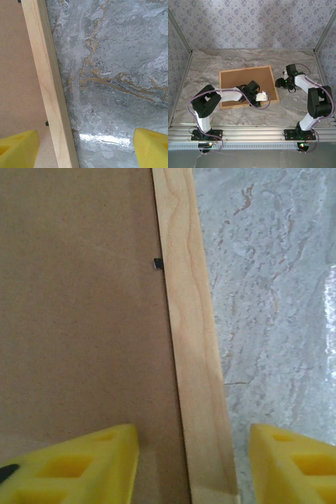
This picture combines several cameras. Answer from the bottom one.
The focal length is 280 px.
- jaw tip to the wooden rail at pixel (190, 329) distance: 39 mm
